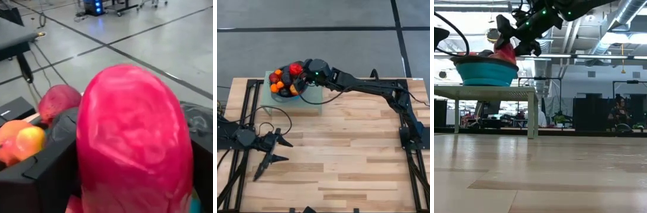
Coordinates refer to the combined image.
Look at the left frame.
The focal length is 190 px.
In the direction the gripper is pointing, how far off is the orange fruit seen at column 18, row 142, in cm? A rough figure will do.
That'd be 4 cm.
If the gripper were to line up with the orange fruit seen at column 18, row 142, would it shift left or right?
Left, as far as I can tell.
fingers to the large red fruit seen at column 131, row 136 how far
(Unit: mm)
Roughly 36 mm.
